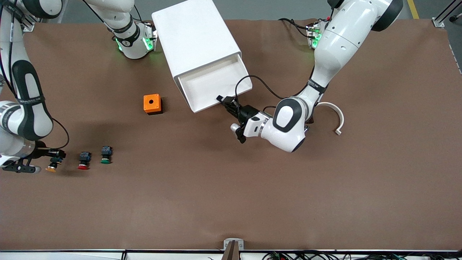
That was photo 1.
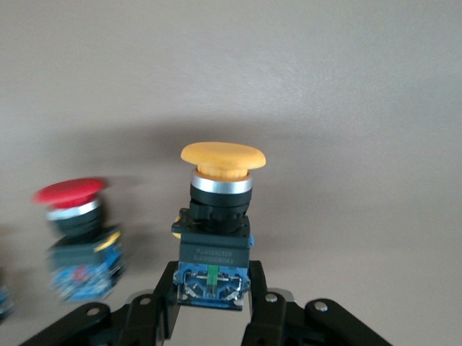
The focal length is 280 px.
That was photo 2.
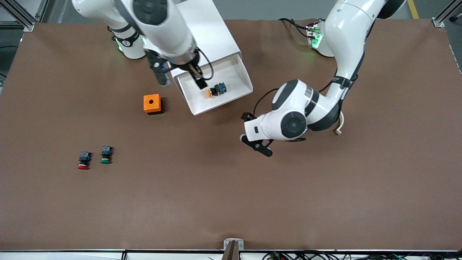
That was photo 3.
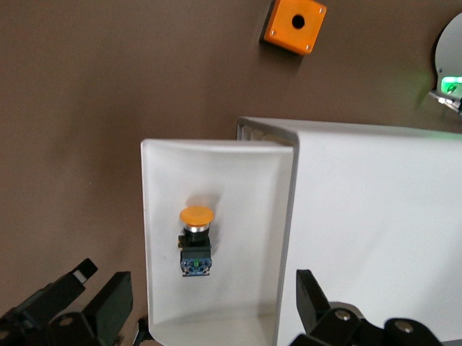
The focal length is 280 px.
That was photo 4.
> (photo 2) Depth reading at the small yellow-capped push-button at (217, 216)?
Approx. 12.7 cm.
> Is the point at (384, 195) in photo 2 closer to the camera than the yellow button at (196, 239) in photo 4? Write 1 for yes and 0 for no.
1
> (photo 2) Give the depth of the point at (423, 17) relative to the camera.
Approx. 18.4 cm.
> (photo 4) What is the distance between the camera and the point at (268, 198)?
Approx. 34.6 cm.
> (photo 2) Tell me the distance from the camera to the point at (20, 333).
Approx. 22.5 cm.
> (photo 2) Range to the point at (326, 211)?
Approx. 20.9 cm.
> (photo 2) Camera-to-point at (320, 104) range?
Approx. 19.4 cm.
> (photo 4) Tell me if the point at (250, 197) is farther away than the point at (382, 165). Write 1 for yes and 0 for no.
1
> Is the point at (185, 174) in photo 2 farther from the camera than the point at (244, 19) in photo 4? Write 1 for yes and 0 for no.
0
